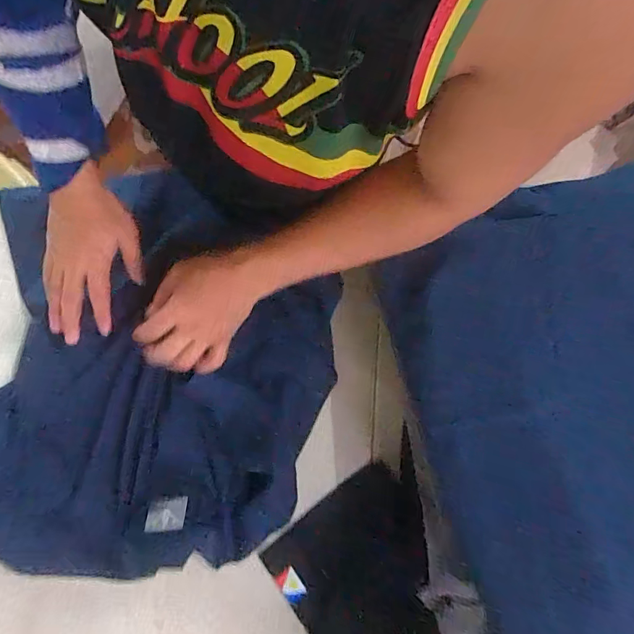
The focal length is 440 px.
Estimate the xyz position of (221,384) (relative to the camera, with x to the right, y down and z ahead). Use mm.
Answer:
(-118, 79, 531)

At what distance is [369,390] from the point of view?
0.56 metres

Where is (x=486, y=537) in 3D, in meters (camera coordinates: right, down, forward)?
(0.201, 0.264, 0.577)

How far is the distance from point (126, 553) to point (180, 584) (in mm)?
73

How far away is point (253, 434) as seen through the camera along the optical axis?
0.53m

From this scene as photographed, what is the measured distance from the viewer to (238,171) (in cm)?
53.3

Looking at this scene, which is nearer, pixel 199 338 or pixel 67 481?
pixel 199 338

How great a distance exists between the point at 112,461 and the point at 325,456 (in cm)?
24.9

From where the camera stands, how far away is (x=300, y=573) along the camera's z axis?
0.53m

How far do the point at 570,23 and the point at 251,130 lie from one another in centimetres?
18.5

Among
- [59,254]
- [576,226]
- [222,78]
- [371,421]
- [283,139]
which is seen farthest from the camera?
[576,226]

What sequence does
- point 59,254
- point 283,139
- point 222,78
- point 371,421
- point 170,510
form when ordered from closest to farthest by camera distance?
1. point 222,78
2. point 283,139
3. point 59,254
4. point 170,510
5. point 371,421

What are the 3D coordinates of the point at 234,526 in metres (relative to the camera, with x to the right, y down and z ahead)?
(-0.096, 0.234, 0.511)

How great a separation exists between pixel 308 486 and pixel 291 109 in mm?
424

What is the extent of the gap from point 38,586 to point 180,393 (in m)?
0.27

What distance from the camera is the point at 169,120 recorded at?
0.53 meters

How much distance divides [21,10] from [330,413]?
1.608 ft

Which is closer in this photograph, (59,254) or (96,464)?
(59,254)

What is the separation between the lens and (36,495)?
0.50 meters

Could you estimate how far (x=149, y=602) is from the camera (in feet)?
1.69

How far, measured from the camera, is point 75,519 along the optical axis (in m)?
0.50

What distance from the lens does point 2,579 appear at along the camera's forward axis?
492 millimetres

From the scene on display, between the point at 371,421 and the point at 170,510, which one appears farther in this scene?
the point at 371,421
